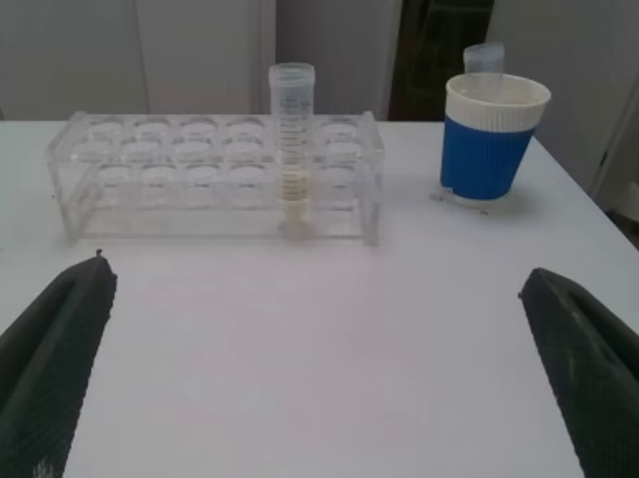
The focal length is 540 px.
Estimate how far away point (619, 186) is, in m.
1.643
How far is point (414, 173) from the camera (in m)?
0.507
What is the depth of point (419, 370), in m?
0.313
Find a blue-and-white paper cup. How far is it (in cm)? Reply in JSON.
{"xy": [493, 151], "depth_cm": 42.0}
